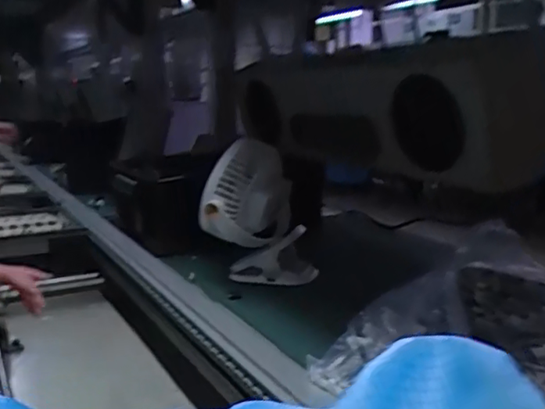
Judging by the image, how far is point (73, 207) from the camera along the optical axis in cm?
134.6

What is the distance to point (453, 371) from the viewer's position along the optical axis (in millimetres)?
238

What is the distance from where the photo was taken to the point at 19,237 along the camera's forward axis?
3.552ft

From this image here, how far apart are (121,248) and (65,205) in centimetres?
43.8

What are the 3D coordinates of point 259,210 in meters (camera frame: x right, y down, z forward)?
(-0.018, 0.008, 0.770)

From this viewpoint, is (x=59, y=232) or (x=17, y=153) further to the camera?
(x=17, y=153)

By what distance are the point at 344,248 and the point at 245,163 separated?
0.194 metres

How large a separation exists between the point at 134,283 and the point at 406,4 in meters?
2.136

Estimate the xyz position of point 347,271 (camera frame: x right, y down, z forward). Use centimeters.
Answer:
(10.2, 9.1, 78.7)

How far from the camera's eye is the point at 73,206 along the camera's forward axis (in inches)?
53.33

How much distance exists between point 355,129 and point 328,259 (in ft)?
0.625

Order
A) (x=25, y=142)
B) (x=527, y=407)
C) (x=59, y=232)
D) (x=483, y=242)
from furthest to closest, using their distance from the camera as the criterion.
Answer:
(x=25, y=142) → (x=59, y=232) → (x=483, y=242) → (x=527, y=407)

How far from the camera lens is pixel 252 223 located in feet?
2.560

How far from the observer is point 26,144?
204.0 cm

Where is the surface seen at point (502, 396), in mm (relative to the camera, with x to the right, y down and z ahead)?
(81, 68, 205)

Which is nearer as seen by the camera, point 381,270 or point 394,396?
point 394,396

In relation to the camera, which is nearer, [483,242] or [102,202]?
[483,242]

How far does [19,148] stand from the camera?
6.704ft

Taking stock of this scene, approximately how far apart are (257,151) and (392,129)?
0.595 feet

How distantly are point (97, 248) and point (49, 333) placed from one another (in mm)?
168

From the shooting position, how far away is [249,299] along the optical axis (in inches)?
29.61

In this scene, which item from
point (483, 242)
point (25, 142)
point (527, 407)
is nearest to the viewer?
point (527, 407)

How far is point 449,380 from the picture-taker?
0.237m
